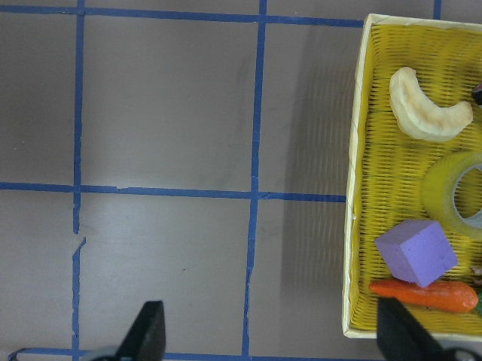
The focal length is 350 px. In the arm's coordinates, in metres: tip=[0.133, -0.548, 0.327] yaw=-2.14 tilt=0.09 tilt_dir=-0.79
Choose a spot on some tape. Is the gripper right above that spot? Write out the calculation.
Tape: pixel (446, 173)
Going straight down, the gripper lands at: (248, 220)
Error right in the picture ≈ 0.246 m
Error up in the picture ≈ 0.059 m
Picture right, in the arm's axes = (cos(yaw), sin(yaw)) = (cos(-2.14), sin(-2.14)) = (-0.539, -0.842)
Picture up, in the arm's axes = (-sin(yaw), cos(yaw)) = (0.842, -0.539)
Move = error right × picture right + error up × picture up = 0.246 × (-0.539, -0.842) + 0.059 × (0.842, -0.539) = (-0.083, -0.239) m
New position = tip + move = (0.133, -0.548) + (-0.083, -0.239) = (0.050, -0.787) m
Length of the move = √((-0.083)² + (-0.239)²) = 0.253 m
Lined up (within 0.02 m)? 0.253 ≥ 0.02, so no
